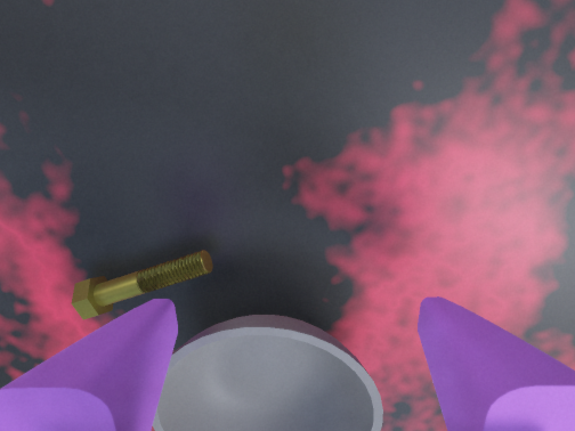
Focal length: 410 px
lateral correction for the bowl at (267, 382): left
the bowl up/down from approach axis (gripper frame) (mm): 47 down
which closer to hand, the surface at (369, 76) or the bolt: bolt
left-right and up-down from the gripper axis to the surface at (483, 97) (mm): 52 right / 62 up
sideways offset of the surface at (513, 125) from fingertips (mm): 62 right
